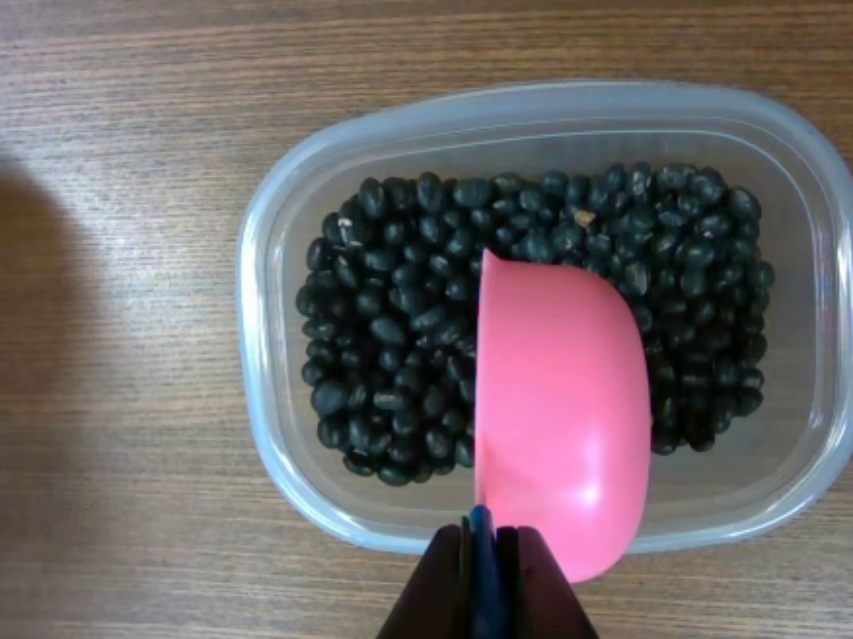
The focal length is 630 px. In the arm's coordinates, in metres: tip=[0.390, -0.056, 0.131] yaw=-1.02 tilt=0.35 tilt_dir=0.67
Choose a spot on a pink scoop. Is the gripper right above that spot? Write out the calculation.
Pink scoop: at (563, 421)
Spot straight below the gripper: (495, 504)
Error right in the image: about 0.013 m
Error up in the image: about 0.014 m
Image right, in the arm's axes = (cos(yaw), sin(yaw)) = (cos(-1.02), sin(-1.02)) = (0.523, -0.852)
Image up, in the arm's axes = (-sin(yaw), cos(yaw)) = (0.852, 0.523)
Move = error right * image right + error up * image up = 0.013 * (0.523, -0.852) + 0.014 * (0.852, 0.523) = (0.019, -0.004) m
Goal = tip + move = (0.390, -0.056) + (0.019, -0.004) = (0.409, -0.060) m
Length of the move = sqrt(0.019^2 + (-0.004)^2) = 0.019 m
Lined up (within 0.02 m)? 0.019 < 0.02, so yes
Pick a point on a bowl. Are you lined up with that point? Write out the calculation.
Bowl: at (571, 125)
Spot straight below the gripper: (495, 504)
Error right in the image: about 0.017 m
Error up in the image: about 0.080 m
Image right, in the arm's axes = (cos(yaw), sin(yaw)) = (cos(-1.02), sin(-1.02)) = (0.523, -0.852)
Image up, in the arm's axes = (-sin(yaw), cos(yaw)) = (0.852, 0.523)
Move = error right * image right + error up * image up = 0.017 * (0.523, -0.852) + 0.080 * (0.852, 0.523) = (0.077, 0.027) m
Goal = tip + move = (0.390, -0.056) + (0.077, 0.027) = (0.467, -0.029) m
Length of the move = sqrt(0.077^2 + 0.027^2) = 0.082 m
Lined up (within 0.02 m)? 0.082 >= 0.02, so no
